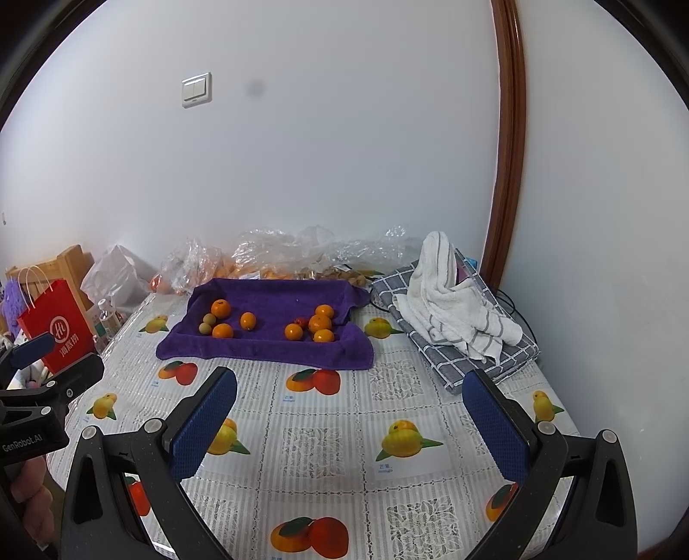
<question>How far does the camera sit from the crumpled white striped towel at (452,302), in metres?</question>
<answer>about 0.426 metres</answer>
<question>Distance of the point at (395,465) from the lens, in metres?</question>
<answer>about 0.272 metres</answer>
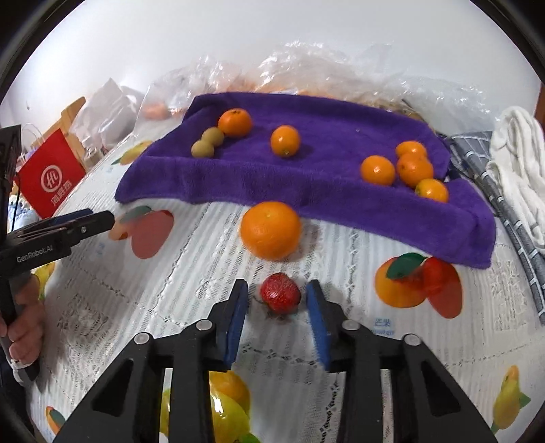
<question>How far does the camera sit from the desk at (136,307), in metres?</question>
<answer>about 0.119 metres</answer>
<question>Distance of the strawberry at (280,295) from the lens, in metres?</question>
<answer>about 0.110 metres</answer>
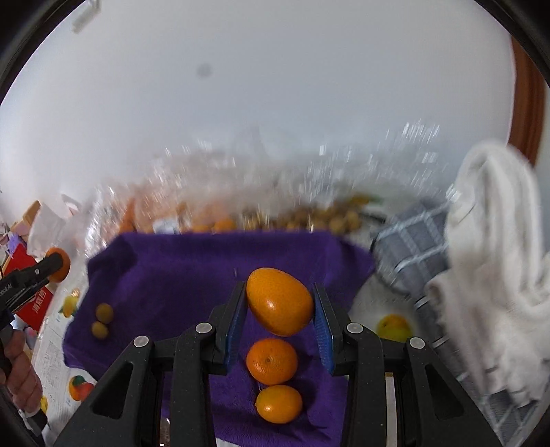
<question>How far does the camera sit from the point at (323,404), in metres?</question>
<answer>about 0.113 metres</answer>
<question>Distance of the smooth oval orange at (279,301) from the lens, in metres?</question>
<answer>about 0.098 metres</answer>
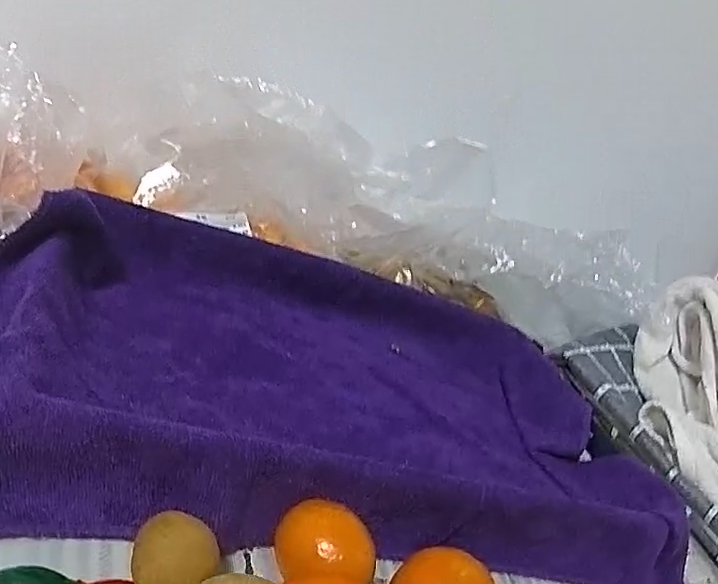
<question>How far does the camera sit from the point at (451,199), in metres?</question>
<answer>about 0.473 metres</answer>
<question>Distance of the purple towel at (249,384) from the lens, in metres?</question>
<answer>about 0.277 metres</answer>
